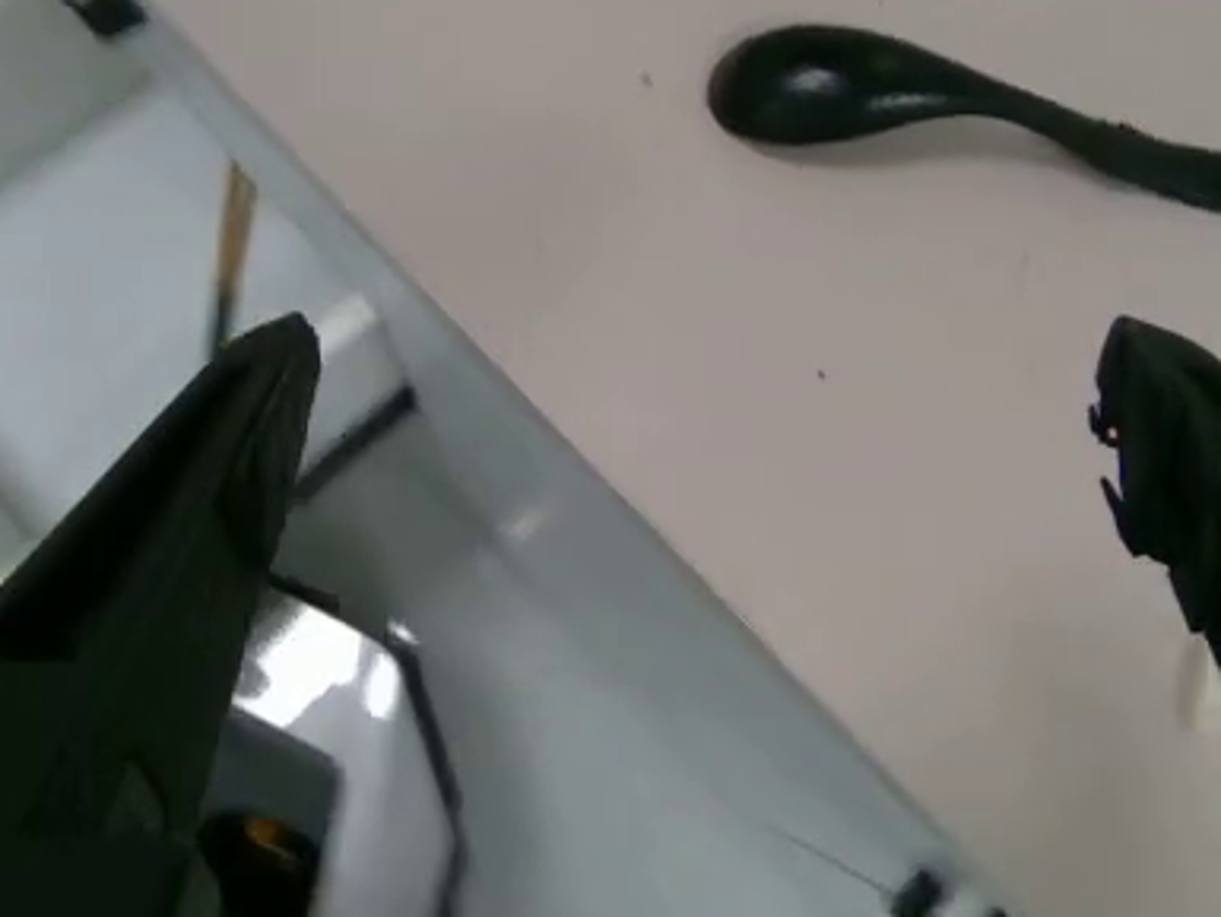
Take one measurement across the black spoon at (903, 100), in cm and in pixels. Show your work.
Real size ≈ 13.9 cm
Endpoints: (715, 72), (1166, 139)
Apparent size = √((1166 − 715)² + (139 − 72)²) = 456 px
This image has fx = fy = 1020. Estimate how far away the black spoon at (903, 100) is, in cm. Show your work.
Depth = focal length × real size / apparent size = 1020 × 13.9 / 456 = 31.1 cm
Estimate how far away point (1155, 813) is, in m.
0.262
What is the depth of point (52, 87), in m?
0.683
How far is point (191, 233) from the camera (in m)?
0.709
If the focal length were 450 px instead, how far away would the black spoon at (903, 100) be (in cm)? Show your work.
Depth = focal length × real size / apparent size = 450 × 13.9 / 456 = 13.7 cm
